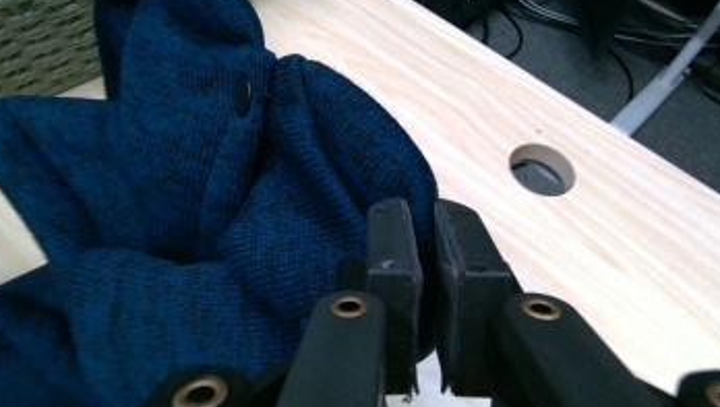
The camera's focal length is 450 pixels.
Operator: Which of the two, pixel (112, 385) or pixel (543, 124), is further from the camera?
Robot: Comparing how far pixel (112, 385) and pixel (543, 124) are from the camera, the farther is pixel (543, 124).
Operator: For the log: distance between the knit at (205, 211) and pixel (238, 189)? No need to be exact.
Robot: Between the knit at (205, 211) and pixel (238, 189), the distance is 12 mm.
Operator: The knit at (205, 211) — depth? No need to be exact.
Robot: Along the camera's viewing axis, the knit at (205, 211) is 120 mm out.
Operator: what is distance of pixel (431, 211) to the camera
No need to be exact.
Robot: In this image, the depth of pixel (431, 211) is roughly 103 mm.
